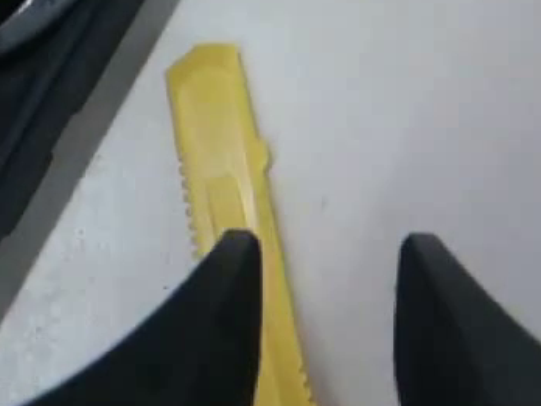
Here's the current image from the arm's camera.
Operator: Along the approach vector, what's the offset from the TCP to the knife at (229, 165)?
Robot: Roughly 9.2 centimetres ahead of the tips.
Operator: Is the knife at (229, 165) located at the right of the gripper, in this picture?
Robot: no
